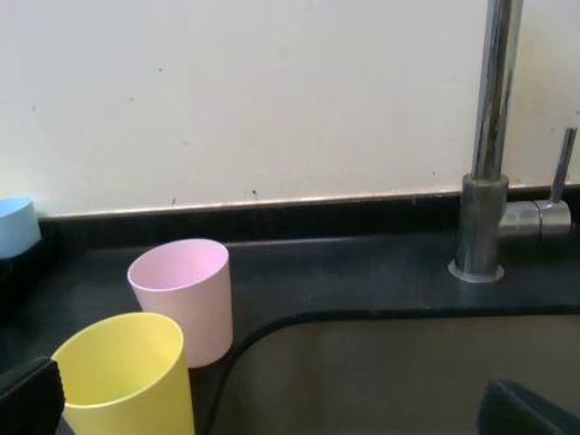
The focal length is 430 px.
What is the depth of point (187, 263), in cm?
35.2
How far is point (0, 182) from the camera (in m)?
0.536
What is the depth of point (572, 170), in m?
0.458
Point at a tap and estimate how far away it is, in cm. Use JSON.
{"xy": [492, 218], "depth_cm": 36.8}
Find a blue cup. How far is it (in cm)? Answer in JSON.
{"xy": [1, 222], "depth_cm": 46.4}
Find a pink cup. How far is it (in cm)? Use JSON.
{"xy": [180, 275], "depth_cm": 35.3}
